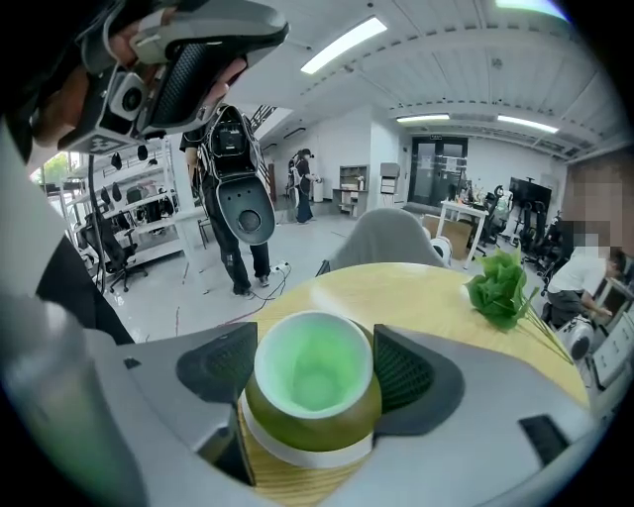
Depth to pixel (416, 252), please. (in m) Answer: 0.560 m
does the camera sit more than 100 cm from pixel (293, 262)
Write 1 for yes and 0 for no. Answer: 1
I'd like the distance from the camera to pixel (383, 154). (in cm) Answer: 332.9 cm
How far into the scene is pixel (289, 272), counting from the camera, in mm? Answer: 1664 mm
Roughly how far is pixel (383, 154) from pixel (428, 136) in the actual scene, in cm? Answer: 235.6 cm
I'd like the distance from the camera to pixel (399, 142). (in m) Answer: 3.554 m
